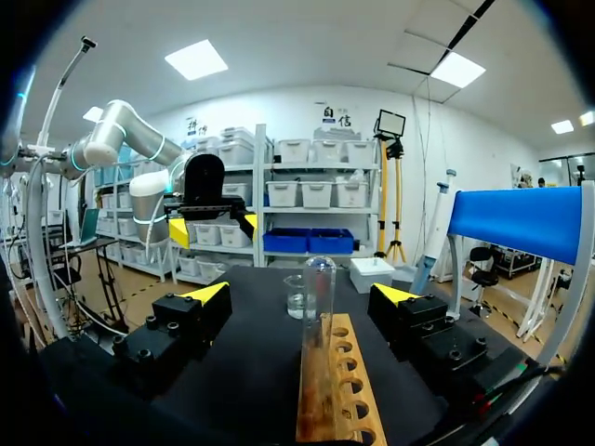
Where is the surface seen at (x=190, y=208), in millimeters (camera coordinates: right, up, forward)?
(-172, 13, 269)

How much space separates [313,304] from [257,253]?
1845 mm

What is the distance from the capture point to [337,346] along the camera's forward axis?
188 mm

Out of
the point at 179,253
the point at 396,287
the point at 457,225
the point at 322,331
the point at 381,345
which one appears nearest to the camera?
the point at 322,331

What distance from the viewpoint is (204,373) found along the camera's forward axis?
0.20 m

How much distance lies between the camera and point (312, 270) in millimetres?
114

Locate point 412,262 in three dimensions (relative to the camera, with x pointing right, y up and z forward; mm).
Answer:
(1492, -610, 2296)

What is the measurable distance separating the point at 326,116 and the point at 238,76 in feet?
4.21

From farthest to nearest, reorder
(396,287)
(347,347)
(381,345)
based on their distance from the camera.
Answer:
(396,287), (381,345), (347,347)

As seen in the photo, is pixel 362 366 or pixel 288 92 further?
pixel 288 92

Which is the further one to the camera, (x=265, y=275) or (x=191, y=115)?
(x=191, y=115)

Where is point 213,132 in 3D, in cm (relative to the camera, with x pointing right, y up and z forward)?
(-124.6, 119.9, 239.2)

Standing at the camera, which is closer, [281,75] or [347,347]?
[347,347]

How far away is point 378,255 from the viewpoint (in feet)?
5.45

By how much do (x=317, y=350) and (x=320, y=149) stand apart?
185.3 centimetres

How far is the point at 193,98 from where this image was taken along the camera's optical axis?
2270 millimetres

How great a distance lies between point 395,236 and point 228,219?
1990mm

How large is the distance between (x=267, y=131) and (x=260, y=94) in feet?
2.04

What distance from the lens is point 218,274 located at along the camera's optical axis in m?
1.91

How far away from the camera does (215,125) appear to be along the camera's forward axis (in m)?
2.38

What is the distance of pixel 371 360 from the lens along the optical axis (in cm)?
23.4

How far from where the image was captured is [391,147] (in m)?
1.82

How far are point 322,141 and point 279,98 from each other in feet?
3.67
